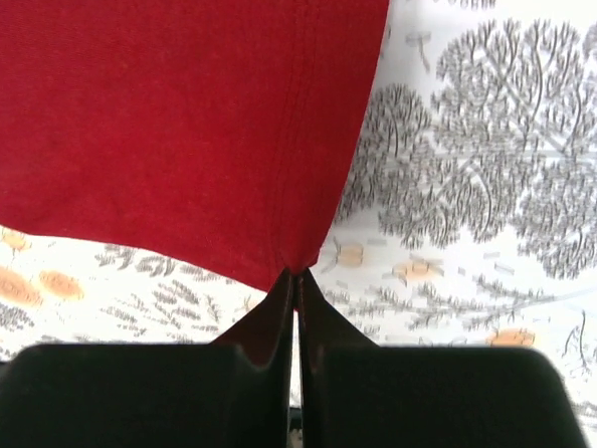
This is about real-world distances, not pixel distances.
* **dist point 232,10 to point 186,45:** 0.020 m
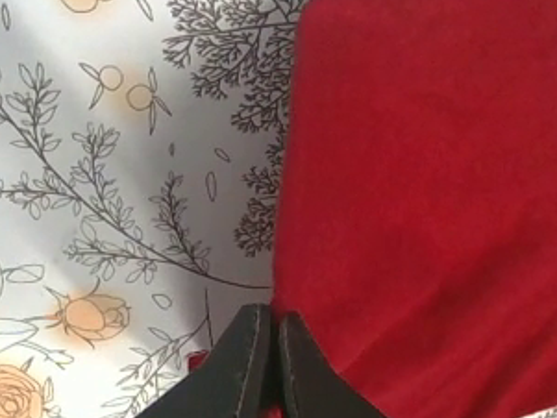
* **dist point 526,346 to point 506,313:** 0.023 m
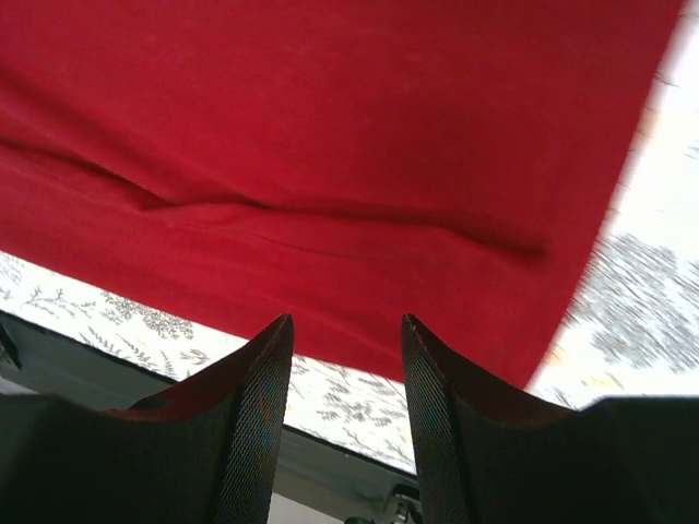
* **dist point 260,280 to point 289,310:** 0.025 m
